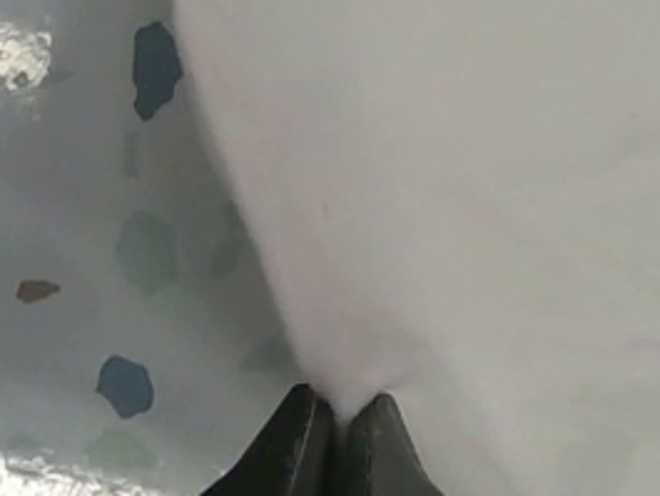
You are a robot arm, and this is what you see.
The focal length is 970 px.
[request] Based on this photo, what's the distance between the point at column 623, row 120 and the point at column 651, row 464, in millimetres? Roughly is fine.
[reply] 114
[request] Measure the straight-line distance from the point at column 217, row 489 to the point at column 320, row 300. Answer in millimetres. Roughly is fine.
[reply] 150
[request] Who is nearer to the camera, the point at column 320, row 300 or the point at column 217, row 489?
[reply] point at column 217, row 489
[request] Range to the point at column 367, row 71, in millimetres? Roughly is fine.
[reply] 249
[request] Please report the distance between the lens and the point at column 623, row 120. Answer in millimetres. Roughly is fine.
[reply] 291
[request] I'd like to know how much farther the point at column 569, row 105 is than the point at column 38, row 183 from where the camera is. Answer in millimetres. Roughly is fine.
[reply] 65
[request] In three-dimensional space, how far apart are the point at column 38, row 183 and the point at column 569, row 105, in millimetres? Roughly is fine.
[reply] 151
